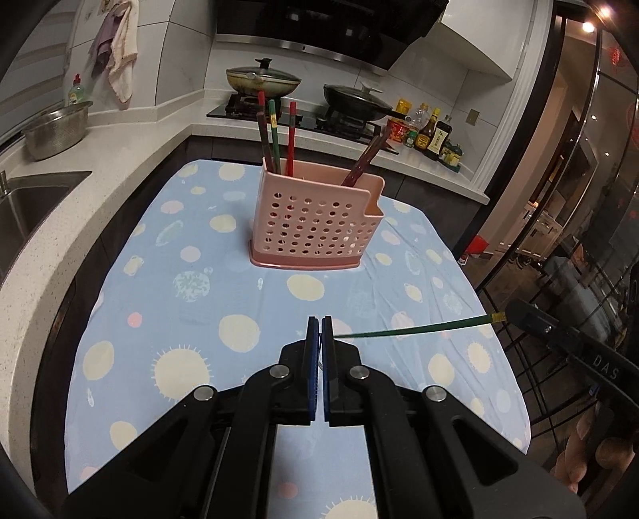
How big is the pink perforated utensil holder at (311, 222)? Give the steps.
Actual size ≈ 15.9 cm
Edges: (310, 269), (327, 165)
Size in pixels = √((327 − 310)² + (269 − 165)²) = 105 px
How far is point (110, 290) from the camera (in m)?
0.234
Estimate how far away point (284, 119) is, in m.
0.841
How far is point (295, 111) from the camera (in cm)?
28.3
